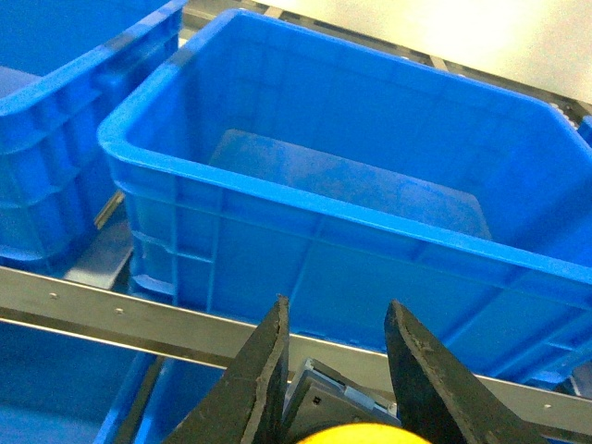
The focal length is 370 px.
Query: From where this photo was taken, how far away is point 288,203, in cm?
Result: That's 21 centimeters.
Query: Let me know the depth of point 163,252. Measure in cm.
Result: 26 centimeters from the camera.
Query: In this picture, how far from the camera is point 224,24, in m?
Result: Roughly 0.40 meters.
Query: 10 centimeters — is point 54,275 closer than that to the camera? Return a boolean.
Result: False
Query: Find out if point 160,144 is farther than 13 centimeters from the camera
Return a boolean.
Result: True
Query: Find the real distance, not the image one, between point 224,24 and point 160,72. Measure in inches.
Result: It comes to 6 inches.
